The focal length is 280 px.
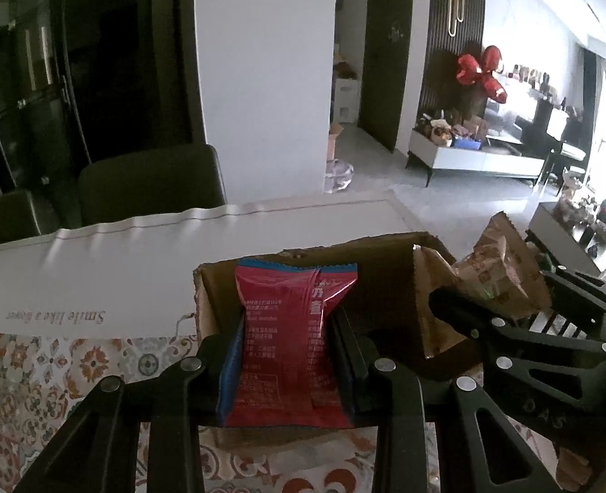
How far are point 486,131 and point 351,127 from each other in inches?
66.25

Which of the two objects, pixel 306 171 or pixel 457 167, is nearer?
pixel 306 171

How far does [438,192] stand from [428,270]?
228.0 centimetres

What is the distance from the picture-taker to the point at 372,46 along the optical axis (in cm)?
245.4

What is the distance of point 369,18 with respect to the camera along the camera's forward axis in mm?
2303

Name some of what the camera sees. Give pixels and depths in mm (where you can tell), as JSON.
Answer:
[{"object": "cardboard box", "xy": [385, 270], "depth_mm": 282}, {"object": "patterned tablecloth", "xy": [43, 369]}, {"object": "red snack packet", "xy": [291, 338], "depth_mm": 104}, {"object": "dark chair", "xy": [151, 189], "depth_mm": 534}]

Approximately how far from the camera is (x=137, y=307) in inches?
13.77

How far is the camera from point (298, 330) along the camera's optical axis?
0.10 metres

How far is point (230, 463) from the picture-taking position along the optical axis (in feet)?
0.70

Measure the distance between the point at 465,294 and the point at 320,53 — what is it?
1.23 metres

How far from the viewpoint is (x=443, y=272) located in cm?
13.4

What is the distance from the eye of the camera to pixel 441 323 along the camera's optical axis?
0.14 meters

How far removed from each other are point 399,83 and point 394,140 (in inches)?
23.63

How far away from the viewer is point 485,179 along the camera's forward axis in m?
2.41

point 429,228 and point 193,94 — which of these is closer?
point 193,94

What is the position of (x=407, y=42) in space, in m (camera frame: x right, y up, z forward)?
(0.997, 1.857, 1.906)

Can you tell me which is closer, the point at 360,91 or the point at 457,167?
the point at 457,167

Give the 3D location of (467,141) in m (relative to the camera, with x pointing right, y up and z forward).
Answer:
(1.370, 0.853, 1.876)
